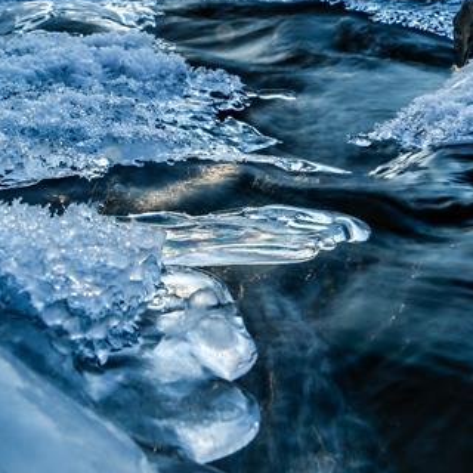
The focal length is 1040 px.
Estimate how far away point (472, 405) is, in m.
0.533
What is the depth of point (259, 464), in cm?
49.4
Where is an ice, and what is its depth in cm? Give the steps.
Position in the image: (253, 234)
Edge pixels: (138, 222), (368, 231)
Span in the image = √((368 - 138)² + (231 - 222)²) = 230 px
Physical span ≈ 15.1 cm
Distance from the camera = focal length · physical span / span in the image = 1040 · 15.1 / 230 = 68.3 cm
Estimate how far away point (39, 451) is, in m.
0.453
